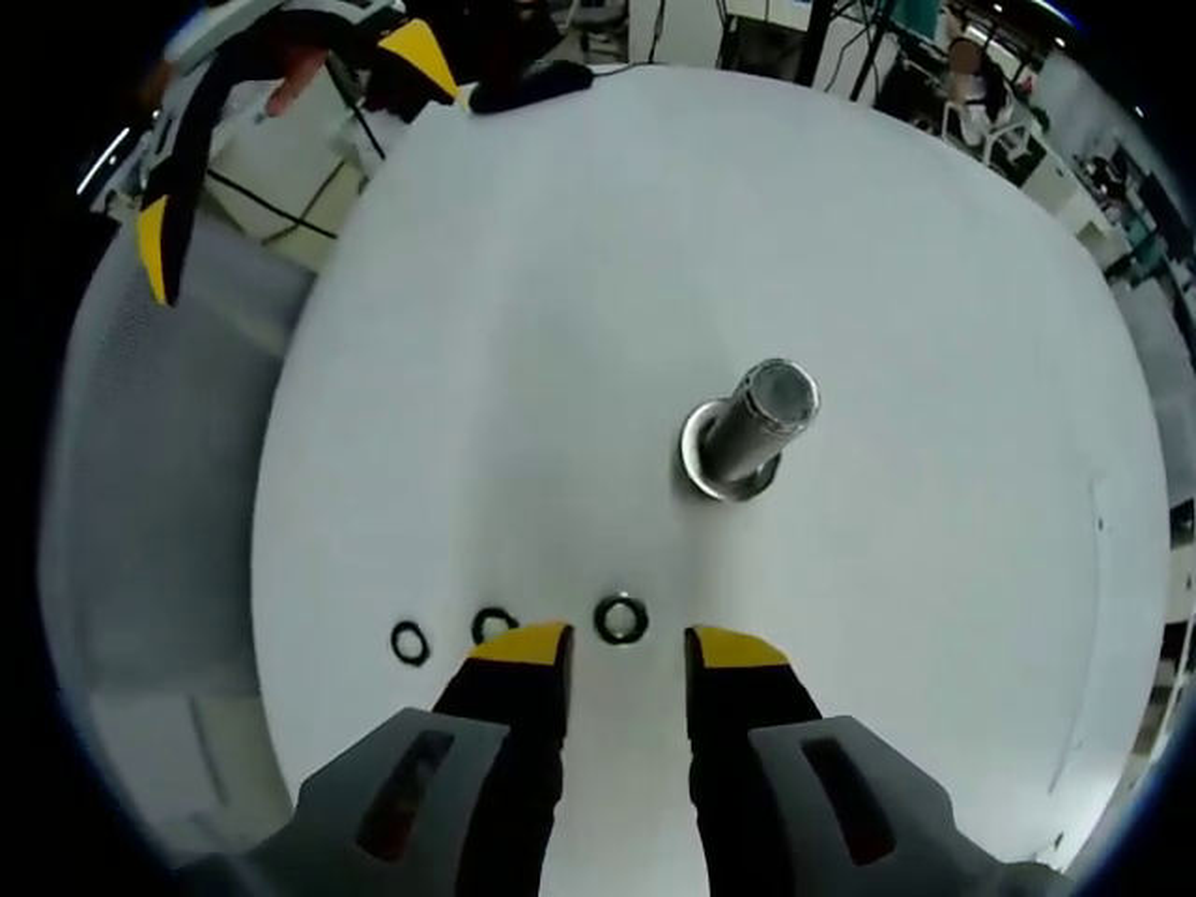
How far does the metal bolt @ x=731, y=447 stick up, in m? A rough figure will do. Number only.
0.07
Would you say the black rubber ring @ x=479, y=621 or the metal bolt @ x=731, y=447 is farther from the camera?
black rubber ring
